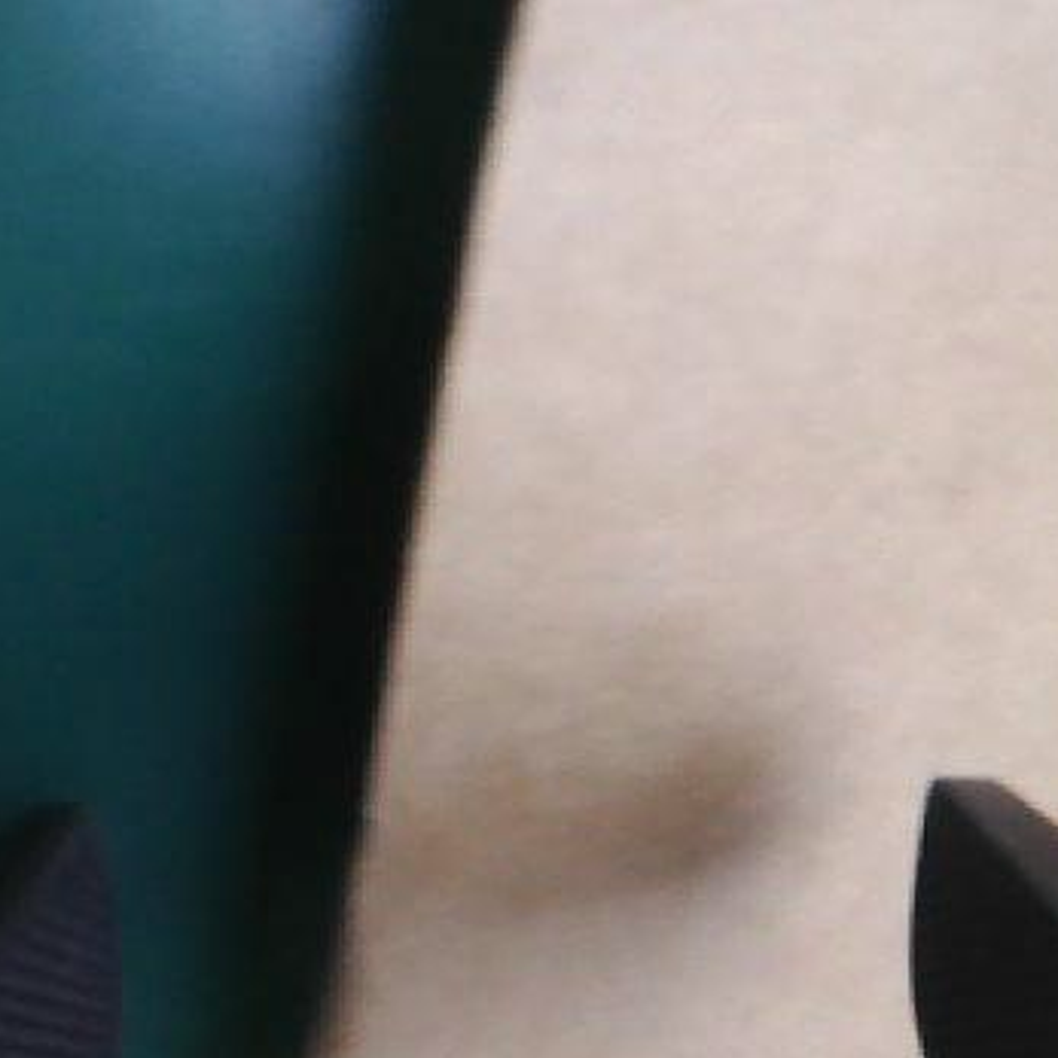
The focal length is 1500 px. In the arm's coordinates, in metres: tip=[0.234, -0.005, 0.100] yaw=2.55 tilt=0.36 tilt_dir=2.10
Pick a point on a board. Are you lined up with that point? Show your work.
Board: pixel (913, 400)
Spot straight below the gripper: (485, 834)
Gap right in the image: about 0.041 m
Gap up in the image: about 0.030 m
Image right, in the arm's axes = (cos(yaw), sin(yaw)) = (cos(2.55), sin(2.55)) = (-0.830, 0.558)
Image up, in the arm's axes = (-sin(yaw), cos(yaw)) = (-0.558, -0.830)
Move = gap right * image right + gap up * image up = 0.041 * (-0.830, 0.558) + 0.030 * (-0.558, -0.830) = (-0.051, -0.002) m
Goal = tip + move = (0.234, -0.005) + (-0.051, -0.002) = (0.183, -0.007) m
Distance to move = sqrt((-0.051)^2 + (-0.002)^2) = 0.051 m
Lined up (within 0.02 m)? 0.051 >= 0.02, so no
